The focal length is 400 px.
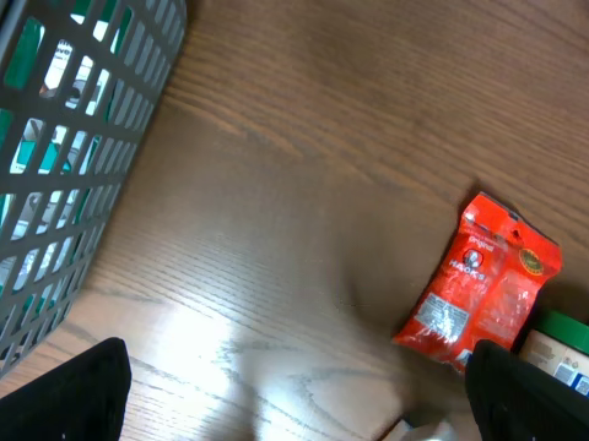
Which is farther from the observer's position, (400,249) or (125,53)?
(400,249)

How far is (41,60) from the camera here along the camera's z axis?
15.6 centimetres

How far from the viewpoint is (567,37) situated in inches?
15.48

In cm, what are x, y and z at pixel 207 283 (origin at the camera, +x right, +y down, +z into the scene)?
(-8.6, 6.3, 39.8)

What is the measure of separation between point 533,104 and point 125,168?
39.7 cm

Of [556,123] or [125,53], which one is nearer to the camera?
[125,53]

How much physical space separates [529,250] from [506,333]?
84 millimetres

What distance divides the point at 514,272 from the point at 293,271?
210 millimetres

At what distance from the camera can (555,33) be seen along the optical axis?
0.392 metres

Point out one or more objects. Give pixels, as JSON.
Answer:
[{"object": "wire basket", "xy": [22, 184]}]

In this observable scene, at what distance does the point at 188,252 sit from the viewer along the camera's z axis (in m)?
0.394

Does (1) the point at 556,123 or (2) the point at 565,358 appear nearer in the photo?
(2) the point at 565,358

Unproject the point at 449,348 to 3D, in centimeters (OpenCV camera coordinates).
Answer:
(15.0, 12.4, 38.5)

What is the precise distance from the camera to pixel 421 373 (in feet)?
1.355

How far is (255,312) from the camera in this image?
402mm

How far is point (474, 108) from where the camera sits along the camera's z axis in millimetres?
394

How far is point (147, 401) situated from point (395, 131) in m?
0.370

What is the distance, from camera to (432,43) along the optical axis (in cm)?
38.8
